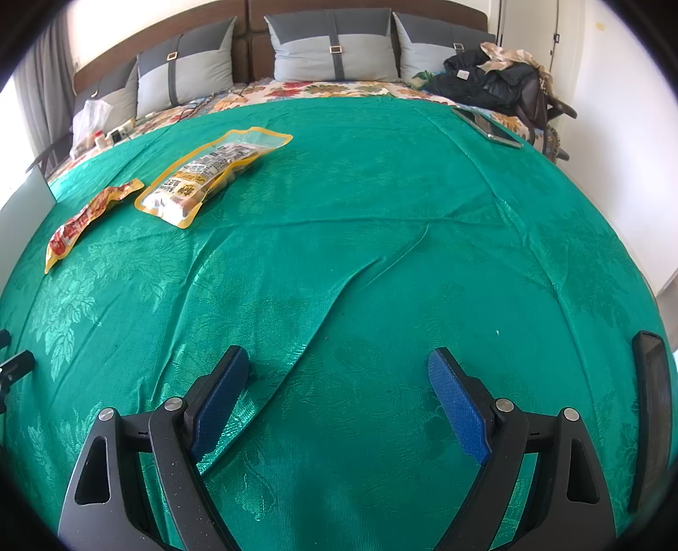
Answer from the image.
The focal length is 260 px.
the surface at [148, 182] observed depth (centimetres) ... 24.1
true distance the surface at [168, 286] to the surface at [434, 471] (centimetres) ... 18.1
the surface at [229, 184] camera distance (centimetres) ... 21.1
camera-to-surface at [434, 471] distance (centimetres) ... 8.5
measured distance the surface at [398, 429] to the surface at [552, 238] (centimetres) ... 20.8
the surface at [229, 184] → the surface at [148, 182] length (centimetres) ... 13.8
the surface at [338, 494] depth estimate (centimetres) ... 8.1
